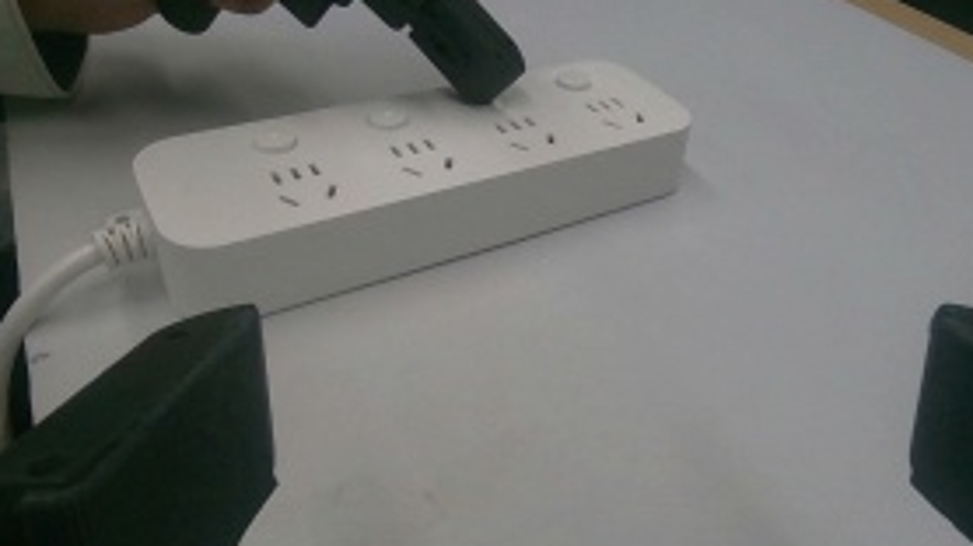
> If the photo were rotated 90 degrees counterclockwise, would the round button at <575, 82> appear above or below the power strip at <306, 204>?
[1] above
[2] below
1
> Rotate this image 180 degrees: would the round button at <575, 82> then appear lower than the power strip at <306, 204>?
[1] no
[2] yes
2
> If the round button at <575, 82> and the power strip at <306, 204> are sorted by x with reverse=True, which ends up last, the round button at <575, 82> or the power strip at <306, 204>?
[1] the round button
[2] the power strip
2
